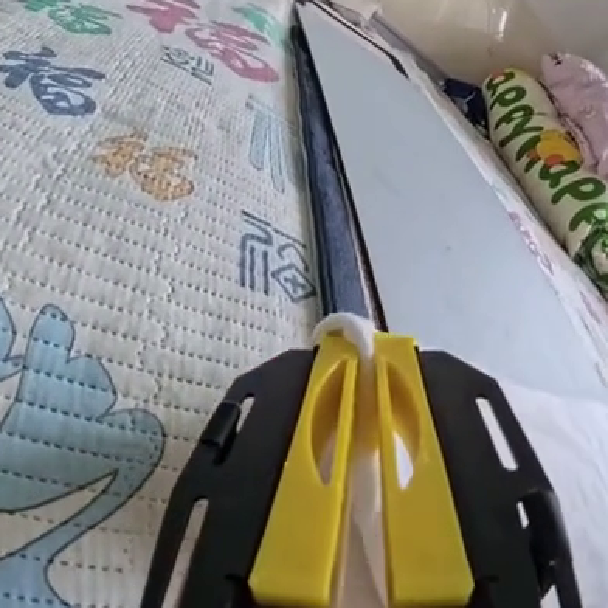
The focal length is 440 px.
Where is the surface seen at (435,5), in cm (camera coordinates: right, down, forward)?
(75.1, -188.3, 228.7)

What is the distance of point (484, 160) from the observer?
5.481 ft

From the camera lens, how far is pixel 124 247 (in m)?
0.311

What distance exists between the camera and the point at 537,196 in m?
1.865

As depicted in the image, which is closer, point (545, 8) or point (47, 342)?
point (47, 342)

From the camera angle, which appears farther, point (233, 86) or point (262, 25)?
point (262, 25)

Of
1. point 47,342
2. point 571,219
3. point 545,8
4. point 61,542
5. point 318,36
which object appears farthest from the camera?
point 545,8

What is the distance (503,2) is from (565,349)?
2714 mm

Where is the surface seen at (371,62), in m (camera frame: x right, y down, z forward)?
(0.207, -0.823, 1.352)

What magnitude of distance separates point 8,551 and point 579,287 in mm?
1702

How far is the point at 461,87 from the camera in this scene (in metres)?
2.406

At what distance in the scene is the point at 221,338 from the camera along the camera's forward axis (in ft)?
1.031

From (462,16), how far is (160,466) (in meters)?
3.054

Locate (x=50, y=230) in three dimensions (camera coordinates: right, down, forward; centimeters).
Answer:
(-18.0, -5.3, 28.2)

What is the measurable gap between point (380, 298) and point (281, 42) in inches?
31.60

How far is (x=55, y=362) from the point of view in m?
0.234

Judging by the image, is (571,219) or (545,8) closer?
(571,219)

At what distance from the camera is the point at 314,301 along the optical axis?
0.397 metres

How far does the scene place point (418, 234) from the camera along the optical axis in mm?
586

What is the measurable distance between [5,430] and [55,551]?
0.217ft

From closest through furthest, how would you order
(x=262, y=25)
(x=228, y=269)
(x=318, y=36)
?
1. (x=228, y=269)
2. (x=262, y=25)
3. (x=318, y=36)

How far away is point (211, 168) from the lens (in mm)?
427

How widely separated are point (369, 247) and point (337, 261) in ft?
0.202
